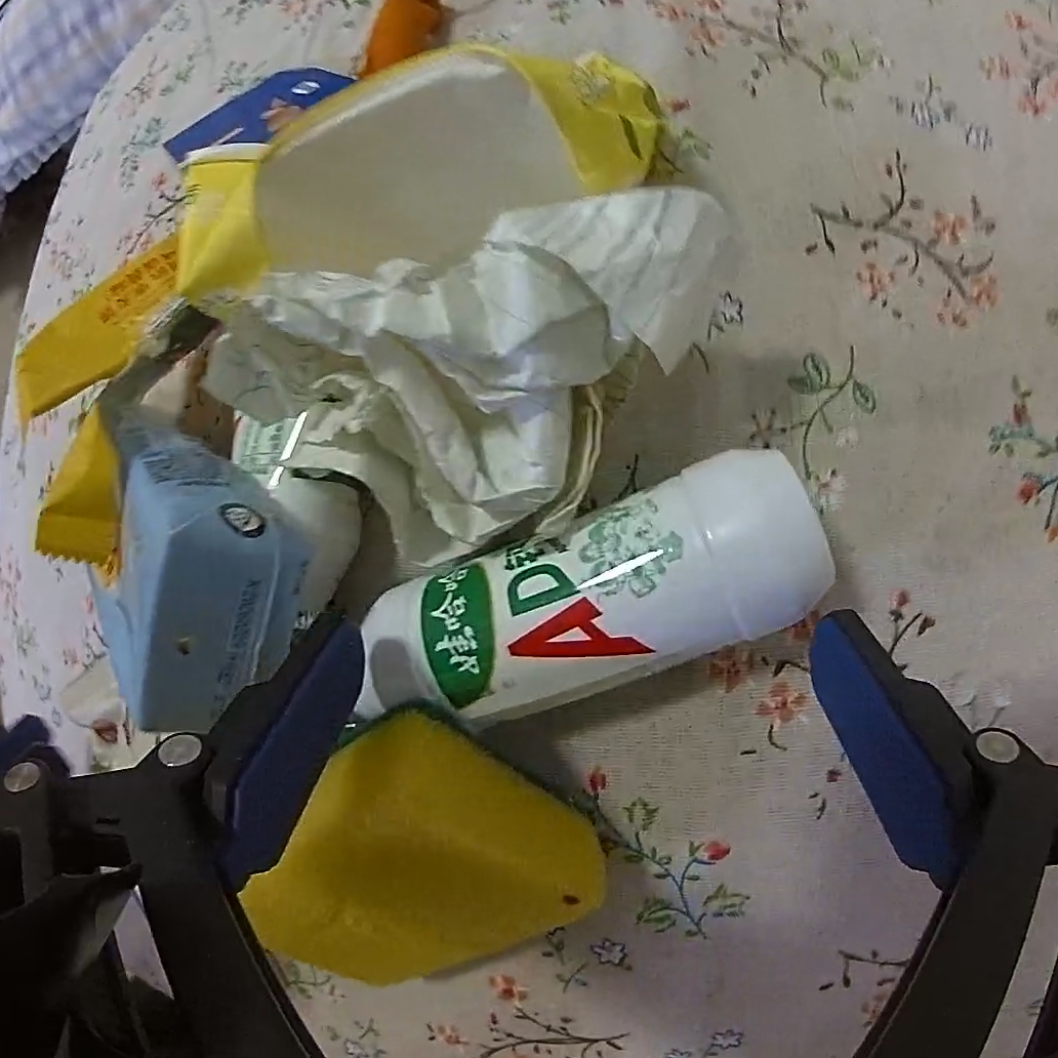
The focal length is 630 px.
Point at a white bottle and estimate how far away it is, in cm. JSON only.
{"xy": [719, 558], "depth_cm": 10.8}
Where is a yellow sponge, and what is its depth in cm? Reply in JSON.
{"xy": [422, 858], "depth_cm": 9.8}
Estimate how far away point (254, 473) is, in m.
0.143
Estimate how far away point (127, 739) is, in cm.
17.7
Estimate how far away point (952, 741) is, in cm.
7.0
